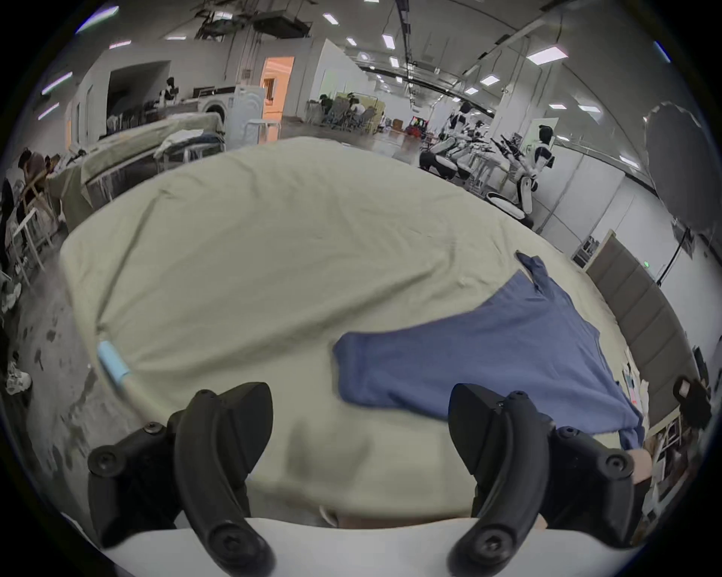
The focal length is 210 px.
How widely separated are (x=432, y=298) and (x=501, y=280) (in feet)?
0.65

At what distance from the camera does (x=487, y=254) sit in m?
0.40

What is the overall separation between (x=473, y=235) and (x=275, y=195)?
44.3 cm

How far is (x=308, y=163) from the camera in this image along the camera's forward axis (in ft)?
1.74

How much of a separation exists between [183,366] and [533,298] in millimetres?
525

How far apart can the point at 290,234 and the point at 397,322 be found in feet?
0.58

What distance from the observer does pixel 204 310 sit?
0.527 ft

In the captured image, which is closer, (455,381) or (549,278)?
(455,381)

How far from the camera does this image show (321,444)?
0.12 m

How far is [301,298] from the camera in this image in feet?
0.66

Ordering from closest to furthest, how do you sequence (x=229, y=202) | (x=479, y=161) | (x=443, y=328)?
(x=443, y=328) < (x=229, y=202) < (x=479, y=161)

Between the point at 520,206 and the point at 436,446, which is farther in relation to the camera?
the point at 520,206

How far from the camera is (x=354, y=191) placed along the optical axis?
0.44 m

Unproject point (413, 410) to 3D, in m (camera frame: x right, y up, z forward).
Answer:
(0.044, -0.101, 0.156)

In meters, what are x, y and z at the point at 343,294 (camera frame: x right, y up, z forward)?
(-0.019, -0.005, 0.219)

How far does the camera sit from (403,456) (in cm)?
12.6

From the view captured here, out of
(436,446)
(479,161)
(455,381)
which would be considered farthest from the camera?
(479,161)

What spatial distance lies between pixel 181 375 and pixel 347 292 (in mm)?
176

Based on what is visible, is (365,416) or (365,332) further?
(365,332)

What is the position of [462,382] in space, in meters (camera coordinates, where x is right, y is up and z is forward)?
(0.097, -0.090, 0.179)

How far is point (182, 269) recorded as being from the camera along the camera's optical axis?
0.18m

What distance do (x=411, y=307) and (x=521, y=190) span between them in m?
2.98

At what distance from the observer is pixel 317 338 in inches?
7.06
